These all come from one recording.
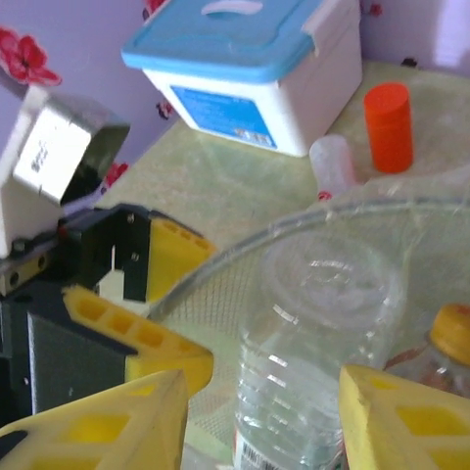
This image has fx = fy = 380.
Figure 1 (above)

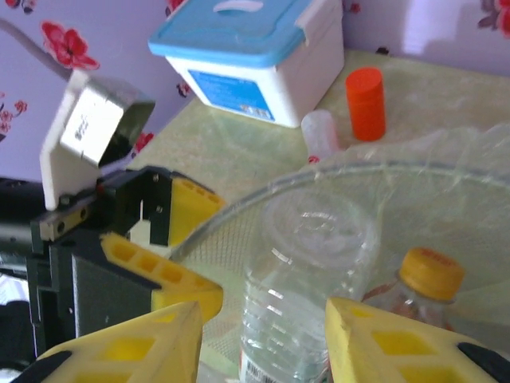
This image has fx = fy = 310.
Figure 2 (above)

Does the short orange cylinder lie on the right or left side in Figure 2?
right
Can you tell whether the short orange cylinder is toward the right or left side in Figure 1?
right
